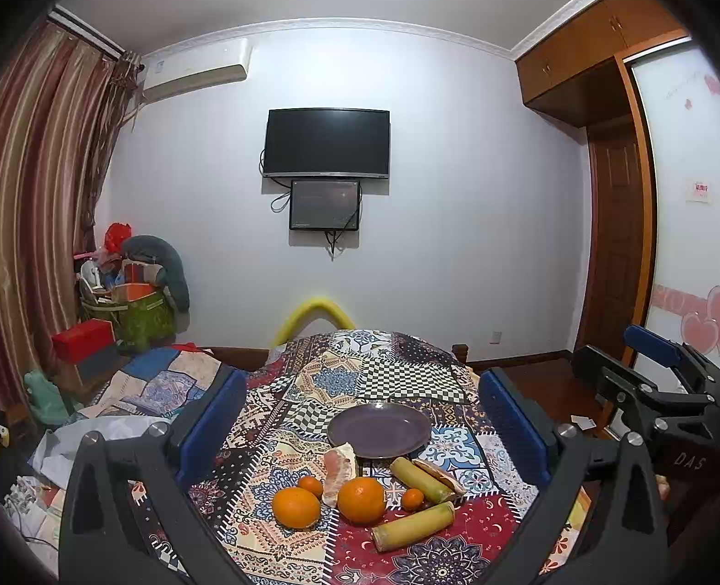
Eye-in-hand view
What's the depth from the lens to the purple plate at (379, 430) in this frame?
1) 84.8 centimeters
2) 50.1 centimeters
2

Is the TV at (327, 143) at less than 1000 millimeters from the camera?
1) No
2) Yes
1

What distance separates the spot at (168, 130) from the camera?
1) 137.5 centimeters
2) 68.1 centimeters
1

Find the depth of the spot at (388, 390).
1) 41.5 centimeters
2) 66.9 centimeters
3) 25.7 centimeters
2

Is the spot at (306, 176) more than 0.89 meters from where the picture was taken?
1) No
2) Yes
2

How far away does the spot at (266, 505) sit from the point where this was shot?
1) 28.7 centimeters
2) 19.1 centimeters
1

